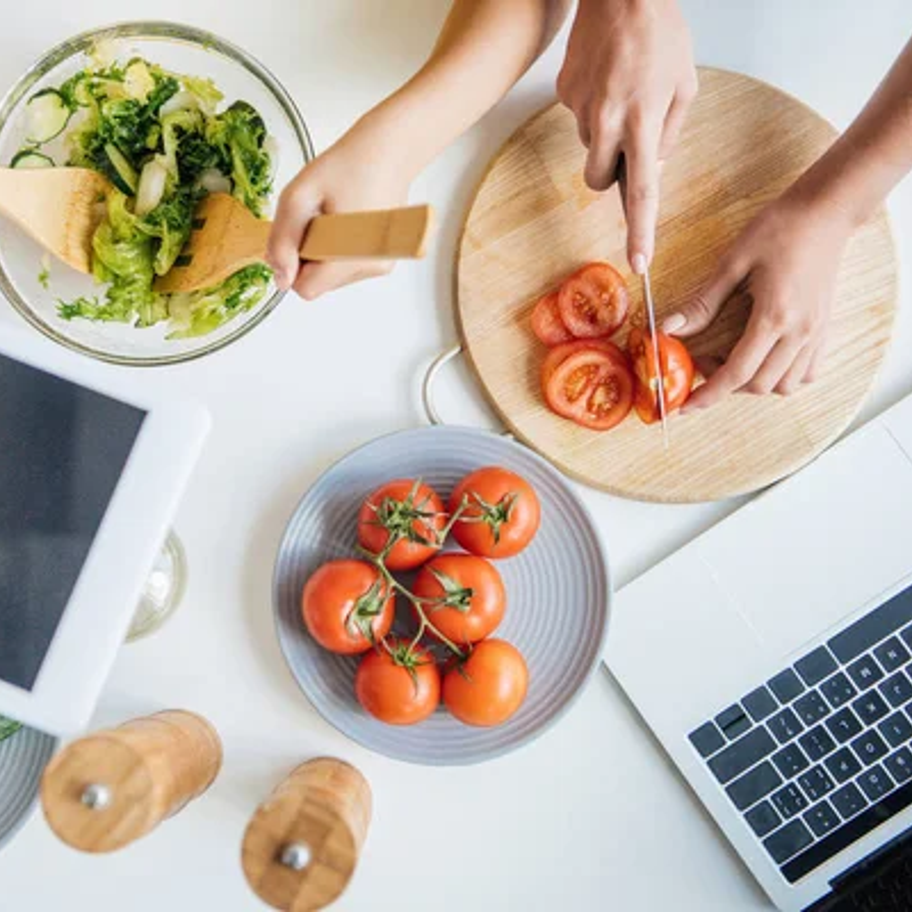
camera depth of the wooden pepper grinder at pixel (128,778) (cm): 68.0
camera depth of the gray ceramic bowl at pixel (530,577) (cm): 84.7
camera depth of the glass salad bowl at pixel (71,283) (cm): 81.8
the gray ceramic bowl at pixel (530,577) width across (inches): 8.3
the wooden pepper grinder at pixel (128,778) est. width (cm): 5.5
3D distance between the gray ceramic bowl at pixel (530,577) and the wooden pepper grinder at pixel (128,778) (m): 0.296
